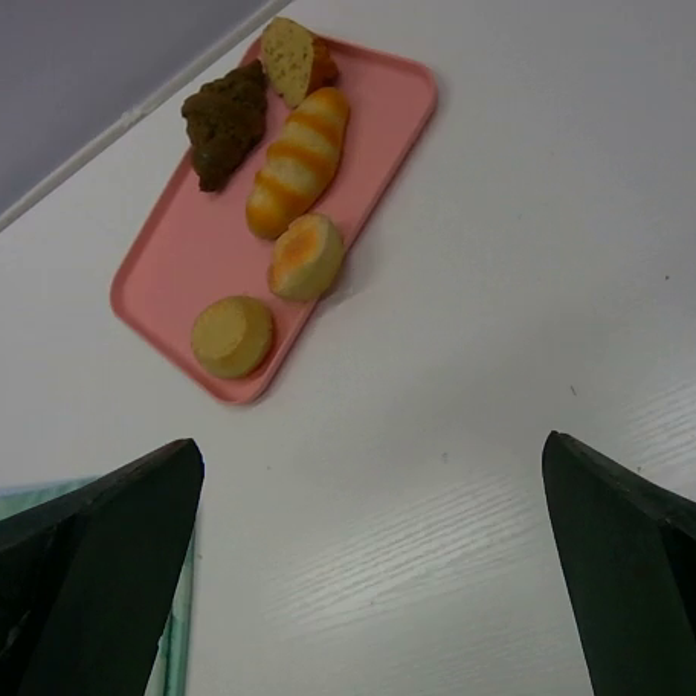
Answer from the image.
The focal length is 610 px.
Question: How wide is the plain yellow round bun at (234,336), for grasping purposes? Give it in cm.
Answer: 6.3 cm

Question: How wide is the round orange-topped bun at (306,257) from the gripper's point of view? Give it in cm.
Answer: 5.1 cm

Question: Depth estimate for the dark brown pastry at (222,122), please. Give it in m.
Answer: 0.507 m

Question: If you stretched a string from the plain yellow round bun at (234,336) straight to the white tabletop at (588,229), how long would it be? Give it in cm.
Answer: 25.7 cm

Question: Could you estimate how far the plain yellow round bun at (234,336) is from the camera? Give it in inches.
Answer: 17.4 in

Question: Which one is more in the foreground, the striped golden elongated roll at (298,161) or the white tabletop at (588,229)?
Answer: the white tabletop

